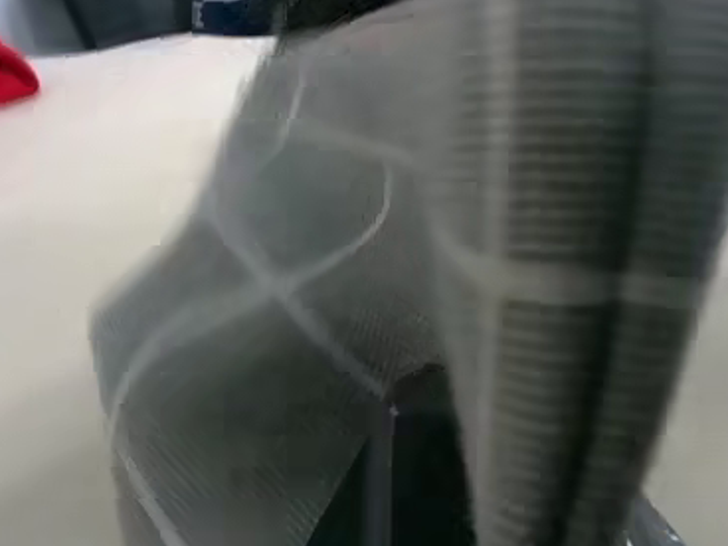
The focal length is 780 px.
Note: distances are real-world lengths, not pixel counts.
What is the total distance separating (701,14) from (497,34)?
0.050ft

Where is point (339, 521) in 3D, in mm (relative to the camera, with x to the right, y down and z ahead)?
(-2, 23, 71)

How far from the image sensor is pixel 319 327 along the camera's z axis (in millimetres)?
110

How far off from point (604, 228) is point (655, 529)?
1.12 inches

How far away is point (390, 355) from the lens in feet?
0.31

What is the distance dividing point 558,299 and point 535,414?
1.1 cm

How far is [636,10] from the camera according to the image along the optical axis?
0.191ft

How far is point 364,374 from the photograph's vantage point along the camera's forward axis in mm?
97

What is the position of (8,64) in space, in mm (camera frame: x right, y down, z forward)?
(-264, -155, 611)

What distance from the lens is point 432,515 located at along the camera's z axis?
0.230 ft

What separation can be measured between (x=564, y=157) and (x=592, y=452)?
0.03 metres

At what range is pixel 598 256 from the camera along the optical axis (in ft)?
0.20

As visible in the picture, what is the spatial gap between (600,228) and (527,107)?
0.036 feet

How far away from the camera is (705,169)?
0.200ft

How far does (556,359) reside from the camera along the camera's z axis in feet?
0.21

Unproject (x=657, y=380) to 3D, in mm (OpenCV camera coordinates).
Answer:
(25, 9, 64)

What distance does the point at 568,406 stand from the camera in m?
0.07
